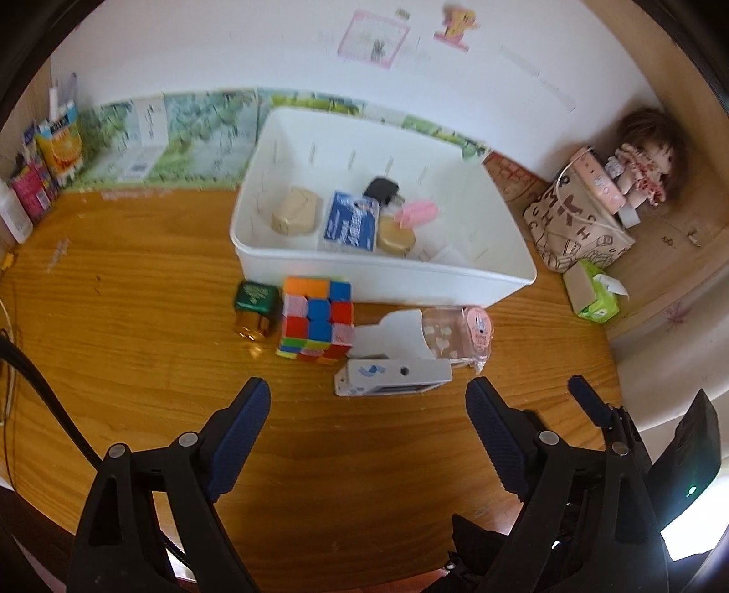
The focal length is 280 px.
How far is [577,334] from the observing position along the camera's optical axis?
396 mm

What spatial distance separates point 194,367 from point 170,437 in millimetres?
68

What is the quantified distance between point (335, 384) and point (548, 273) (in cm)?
44.1

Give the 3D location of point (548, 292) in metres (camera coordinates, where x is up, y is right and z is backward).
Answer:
(0.022, 0.322, -0.415)

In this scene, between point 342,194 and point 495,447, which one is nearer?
point 495,447

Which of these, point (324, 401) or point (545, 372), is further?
point (545, 372)

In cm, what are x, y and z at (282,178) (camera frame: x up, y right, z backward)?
(17.2, -11.2, -34.1)

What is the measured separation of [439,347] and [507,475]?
8.78 inches

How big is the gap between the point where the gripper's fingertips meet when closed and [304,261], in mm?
107

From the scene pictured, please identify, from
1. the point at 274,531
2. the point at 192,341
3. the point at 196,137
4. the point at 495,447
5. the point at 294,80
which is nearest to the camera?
the point at 495,447

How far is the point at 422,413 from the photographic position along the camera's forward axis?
0.839 ft

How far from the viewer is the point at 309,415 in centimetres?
22.5

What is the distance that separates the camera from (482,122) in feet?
1.098

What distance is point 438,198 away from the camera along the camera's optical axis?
422mm

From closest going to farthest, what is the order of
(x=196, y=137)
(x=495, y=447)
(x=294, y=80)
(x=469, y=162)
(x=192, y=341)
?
(x=495, y=447) → (x=192, y=341) → (x=294, y=80) → (x=196, y=137) → (x=469, y=162)

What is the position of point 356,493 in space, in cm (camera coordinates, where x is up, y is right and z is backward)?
(-16.3, -0.7, -20.3)

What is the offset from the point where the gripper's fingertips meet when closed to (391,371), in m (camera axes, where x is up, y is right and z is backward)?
(-0.015, 0.020, -0.076)

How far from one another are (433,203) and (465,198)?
0.078 meters

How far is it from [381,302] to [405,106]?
0.922ft

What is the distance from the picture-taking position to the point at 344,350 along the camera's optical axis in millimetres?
216

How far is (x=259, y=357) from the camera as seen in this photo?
0.769ft

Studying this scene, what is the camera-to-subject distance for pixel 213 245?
268 millimetres

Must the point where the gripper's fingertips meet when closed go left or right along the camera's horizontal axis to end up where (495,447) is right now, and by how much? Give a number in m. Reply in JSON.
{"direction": "right", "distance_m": 0.046}

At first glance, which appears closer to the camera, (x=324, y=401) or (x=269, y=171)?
(x=324, y=401)

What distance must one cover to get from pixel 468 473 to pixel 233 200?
410 mm

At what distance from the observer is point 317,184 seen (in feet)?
1.162

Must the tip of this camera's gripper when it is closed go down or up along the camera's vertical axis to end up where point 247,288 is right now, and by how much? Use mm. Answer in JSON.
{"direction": "up", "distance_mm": 49}
